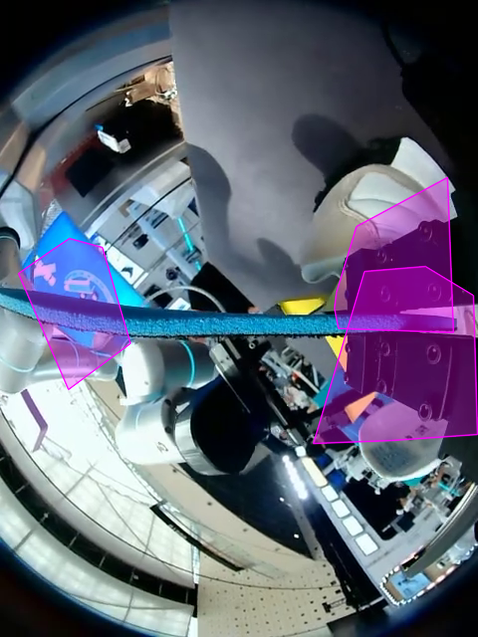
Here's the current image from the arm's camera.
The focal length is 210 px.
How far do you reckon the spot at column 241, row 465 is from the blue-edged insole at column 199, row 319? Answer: 137 mm
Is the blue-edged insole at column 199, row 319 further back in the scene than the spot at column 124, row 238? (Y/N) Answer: N
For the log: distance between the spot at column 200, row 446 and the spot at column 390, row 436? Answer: 133 mm
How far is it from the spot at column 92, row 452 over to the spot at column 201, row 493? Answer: 3171 mm
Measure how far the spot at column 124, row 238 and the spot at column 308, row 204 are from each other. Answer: 3668 mm
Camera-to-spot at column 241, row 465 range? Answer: 138 mm
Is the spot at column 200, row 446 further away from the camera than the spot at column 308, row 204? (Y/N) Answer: N
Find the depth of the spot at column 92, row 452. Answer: 3356 mm
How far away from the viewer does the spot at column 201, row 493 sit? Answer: 4372 mm
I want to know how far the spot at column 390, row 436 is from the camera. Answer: 101 mm
